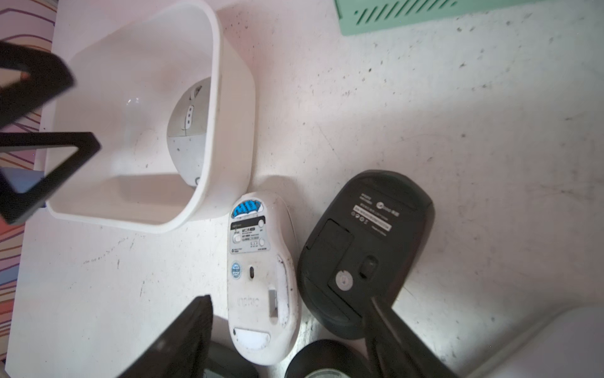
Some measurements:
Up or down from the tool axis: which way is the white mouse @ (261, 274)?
down
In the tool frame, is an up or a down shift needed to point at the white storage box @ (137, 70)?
up
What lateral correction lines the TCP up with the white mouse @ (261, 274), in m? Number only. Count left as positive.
0.021
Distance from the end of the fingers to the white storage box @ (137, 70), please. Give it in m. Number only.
0.312
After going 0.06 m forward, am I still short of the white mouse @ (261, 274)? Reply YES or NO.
NO
